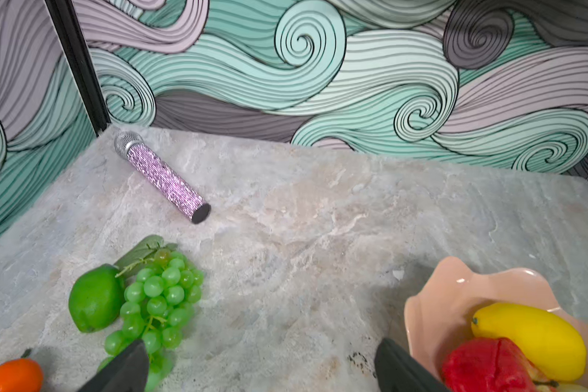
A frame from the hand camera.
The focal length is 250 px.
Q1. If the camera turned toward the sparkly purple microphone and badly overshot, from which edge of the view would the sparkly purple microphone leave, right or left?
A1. Right

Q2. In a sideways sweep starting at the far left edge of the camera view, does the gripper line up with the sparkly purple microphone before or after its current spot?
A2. Before

